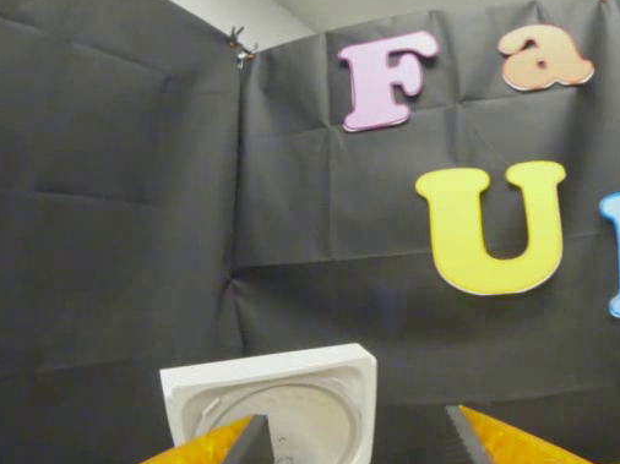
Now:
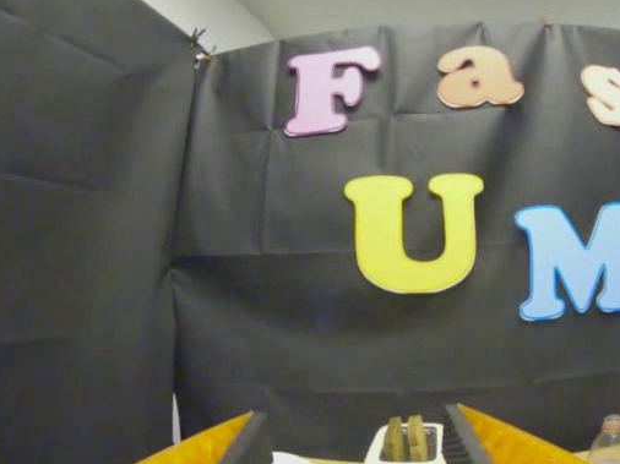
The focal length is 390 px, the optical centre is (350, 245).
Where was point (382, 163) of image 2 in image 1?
[454, 155]
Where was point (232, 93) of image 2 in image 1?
[282, 91]
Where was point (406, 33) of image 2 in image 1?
[458, 16]
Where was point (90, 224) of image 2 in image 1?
[141, 239]
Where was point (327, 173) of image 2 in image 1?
[393, 169]
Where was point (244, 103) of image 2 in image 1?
[296, 100]
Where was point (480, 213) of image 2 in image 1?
[564, 203]
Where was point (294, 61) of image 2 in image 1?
[345, 52]
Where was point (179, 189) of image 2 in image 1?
[235, 195]
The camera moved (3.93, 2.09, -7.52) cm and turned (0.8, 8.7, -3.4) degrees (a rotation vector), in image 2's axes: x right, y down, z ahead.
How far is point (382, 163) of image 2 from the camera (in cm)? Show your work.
Same point in image 1: (454, 155)
Lens distortion: too large to triangulate
Estimated depth ~ 99.6 cm
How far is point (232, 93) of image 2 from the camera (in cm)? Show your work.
Same point in image 1: (282, 91)
Lens distortion: too large to triangulate
Estimated depth ~ 119.8 cm
